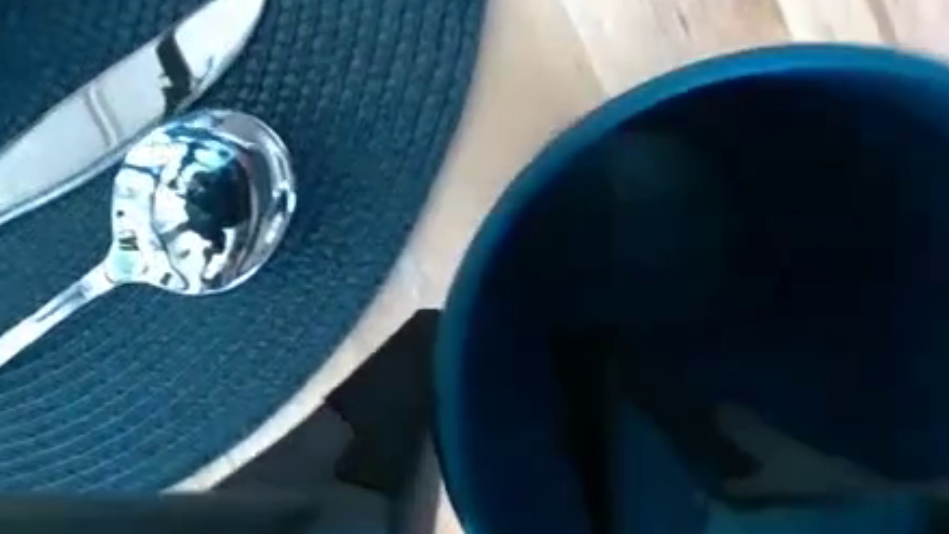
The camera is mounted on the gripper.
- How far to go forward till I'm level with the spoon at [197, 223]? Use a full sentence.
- Depth-wise, along the approach, the spoon at [197, 223] lies in front of the fingers by 5.2 cm.
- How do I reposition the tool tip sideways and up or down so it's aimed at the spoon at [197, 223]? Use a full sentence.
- Aligning the claw with the spoon at [197, 223] in the gripper's own frame takes 6.5 cm to the left and 0.1 cm up.
